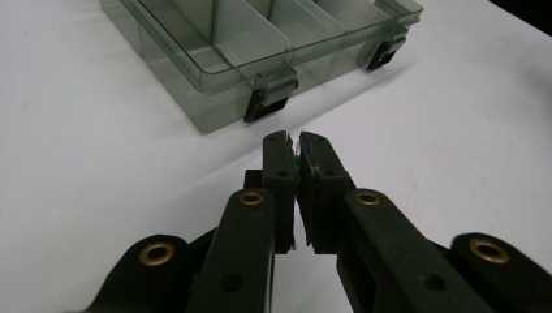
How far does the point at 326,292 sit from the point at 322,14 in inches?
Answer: My estimate is 6.1 inches.
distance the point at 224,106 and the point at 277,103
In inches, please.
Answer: Close to 1.4 inches.
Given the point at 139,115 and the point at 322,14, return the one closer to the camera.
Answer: The point at 139,115 is the nearer one.
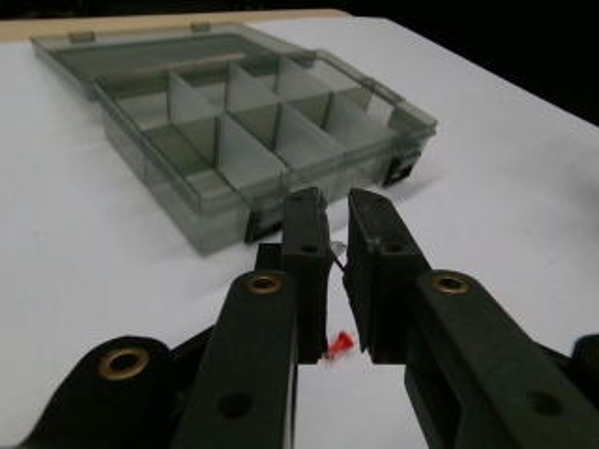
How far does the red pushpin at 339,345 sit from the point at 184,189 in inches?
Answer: My estimate is 4.1 inches.
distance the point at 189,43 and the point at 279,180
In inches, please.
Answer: Close to 10.1 inches.
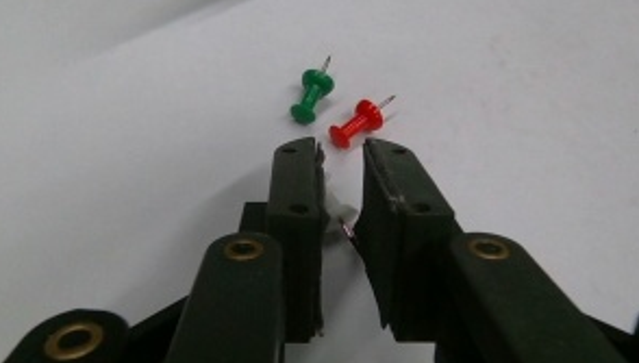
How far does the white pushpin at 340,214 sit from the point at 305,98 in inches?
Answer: My estimate is 1.3 inches.
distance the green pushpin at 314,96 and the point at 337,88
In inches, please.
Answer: Close to 0.5 inches.
